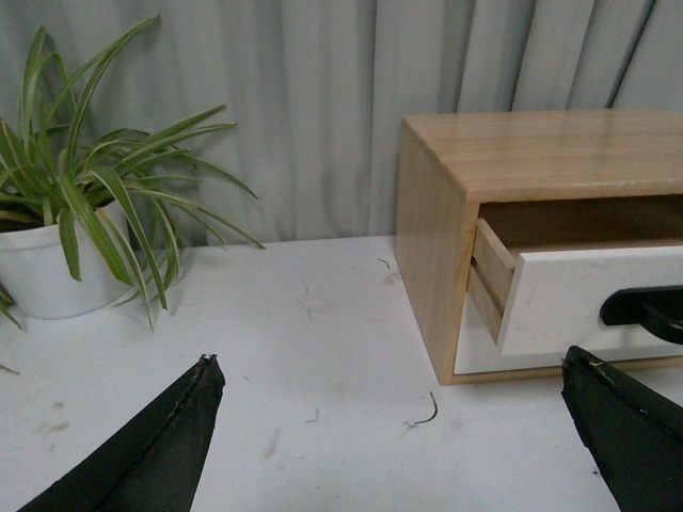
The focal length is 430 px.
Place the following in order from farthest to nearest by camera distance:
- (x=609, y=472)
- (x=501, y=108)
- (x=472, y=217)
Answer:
1. (x=501, y=108)
2. (x=472, y=217)
3. (x=609, y=472)

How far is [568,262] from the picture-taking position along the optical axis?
25.5 centimetres

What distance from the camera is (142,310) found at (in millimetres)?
536

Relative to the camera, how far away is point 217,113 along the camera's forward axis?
0.559 metres

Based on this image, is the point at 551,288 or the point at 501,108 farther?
the point at 501,108

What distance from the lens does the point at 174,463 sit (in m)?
0.078

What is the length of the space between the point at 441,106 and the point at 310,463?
0.468 meters

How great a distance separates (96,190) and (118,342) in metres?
0.184

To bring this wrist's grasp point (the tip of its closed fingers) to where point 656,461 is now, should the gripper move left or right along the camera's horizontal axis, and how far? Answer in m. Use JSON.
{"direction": "right", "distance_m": 0.046}

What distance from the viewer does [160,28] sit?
1.652ft

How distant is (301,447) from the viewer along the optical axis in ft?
1.210

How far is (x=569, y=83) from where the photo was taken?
1.835 feet

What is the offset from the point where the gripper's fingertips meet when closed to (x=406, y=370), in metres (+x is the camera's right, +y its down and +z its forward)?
(0.058, 0.092, 0.342)

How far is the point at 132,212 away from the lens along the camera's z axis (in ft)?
1.550

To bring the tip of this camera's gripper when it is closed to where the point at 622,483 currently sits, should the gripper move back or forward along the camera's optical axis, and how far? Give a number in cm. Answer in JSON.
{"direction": "back", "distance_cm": 1.9}

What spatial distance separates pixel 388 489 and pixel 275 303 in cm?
27.6

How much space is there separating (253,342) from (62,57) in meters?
0.414

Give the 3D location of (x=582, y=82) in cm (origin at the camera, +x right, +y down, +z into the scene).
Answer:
(32.3, -24.1, 56.6)

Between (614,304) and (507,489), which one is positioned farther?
(507,489)

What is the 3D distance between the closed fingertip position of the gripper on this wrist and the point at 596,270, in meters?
0.217

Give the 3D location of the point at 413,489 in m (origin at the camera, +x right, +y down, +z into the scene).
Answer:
(0.057, 0.180, 0.336)

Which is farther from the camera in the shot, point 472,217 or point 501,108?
point 501,108

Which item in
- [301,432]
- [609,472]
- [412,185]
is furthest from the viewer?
[412,185]

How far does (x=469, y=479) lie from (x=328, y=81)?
47.1 cm

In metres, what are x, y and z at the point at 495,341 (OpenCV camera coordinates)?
(0.110, 0.057, 0.302)

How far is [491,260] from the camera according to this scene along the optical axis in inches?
11.95

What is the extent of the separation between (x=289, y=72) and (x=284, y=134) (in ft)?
0.271
